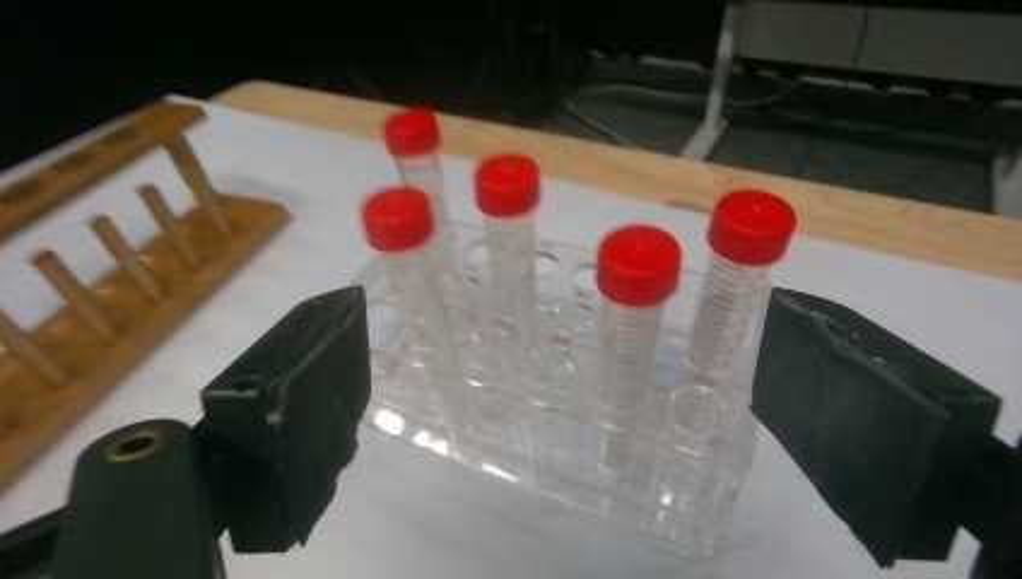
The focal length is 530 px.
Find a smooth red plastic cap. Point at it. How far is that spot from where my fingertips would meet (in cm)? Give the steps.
Where the fingertips would meet: at (551, 319), depth ≈ 11.2 cm
Smooth red plastic cap: at (396, 211), depth ≈ 15.0 cm
Ahead = object depth - fingertip depth = 15.0 - 11.2 = 3.8 cm
Right of the fingertips ≈ -4.1 cm
Down from the fingertips ≈ -2.9 cm
Distance = sqrt(ahead^2 + right^2 + down^2) = sqrt(3.8^2 + (-4.1)^2 + (-2.9)^2) = 6.3 cm
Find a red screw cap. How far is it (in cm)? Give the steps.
Position in the image: (410, 126)
Edge pixels: (384, 132), (437, 132)
Size in pixels = 437 - 384 = 53 px
Actual size ≈ 1.9 cm
Distance = focal length * actual size / size in pixels = 530 * 1.9 / 53 = 19.0 cm
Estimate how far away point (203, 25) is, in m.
1.153
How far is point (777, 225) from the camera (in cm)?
13.2
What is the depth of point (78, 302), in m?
0.256
